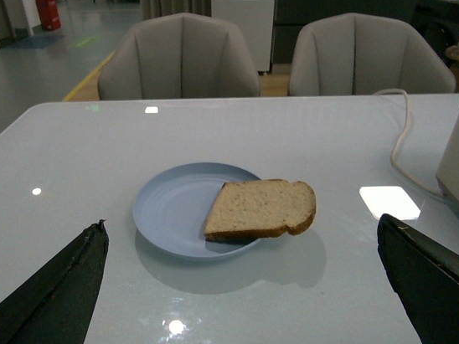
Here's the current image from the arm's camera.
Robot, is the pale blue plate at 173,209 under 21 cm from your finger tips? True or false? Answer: False
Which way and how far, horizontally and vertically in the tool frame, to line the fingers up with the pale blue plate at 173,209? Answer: Left 5.1 cm / down 25.0 cm
